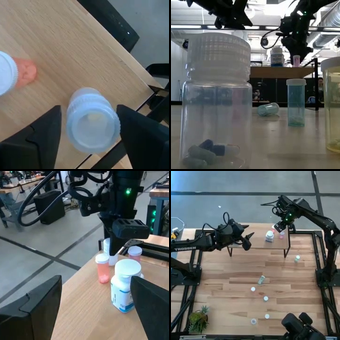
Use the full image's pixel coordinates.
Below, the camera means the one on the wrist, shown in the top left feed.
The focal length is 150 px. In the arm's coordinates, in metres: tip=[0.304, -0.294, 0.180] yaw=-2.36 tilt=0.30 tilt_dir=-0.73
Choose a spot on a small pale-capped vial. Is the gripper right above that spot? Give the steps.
Small pale-capped vial: at (93, 119)
Going straight down, the gripper lands at: (92, 111)
Gap right in the image ≈ -0.001 m
Gap up in the image ≈ -0.001 m
Image right, in the arm's axes = (cos(yaw), sin(yaw)) = (cos(-2.36), sin(-2.36)) = (-0.710, -0.704)
Image up, in the arm's axes = (-sin(yaw), cos(yaw)) = (0.704, -0.710)
Move = gap right × image right + gap up × image up = -0.001 × (-0.710, -0.704) + (-0.001) × (0.704, -0.710) = (0.000, 0.001) m
Target = tip + move = (0.304, -0.294) + (0.000, 0.001) = (0.304, -0.293) m
Distance to move = √(0.000² + 0.001²) = 0.001 m
Lined up (within 0.02 m)? 0.001 < 0.02, so yes
